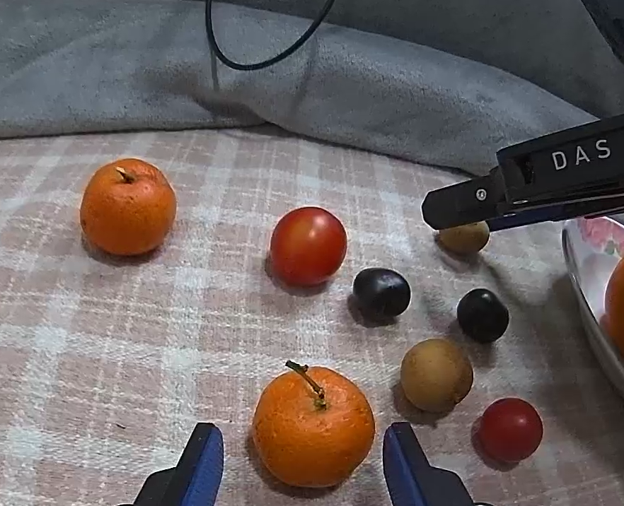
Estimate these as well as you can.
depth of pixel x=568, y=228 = 8.8 inches.
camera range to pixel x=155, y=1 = 9.1 inches.
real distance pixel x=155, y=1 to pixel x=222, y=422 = 9.8 inches.
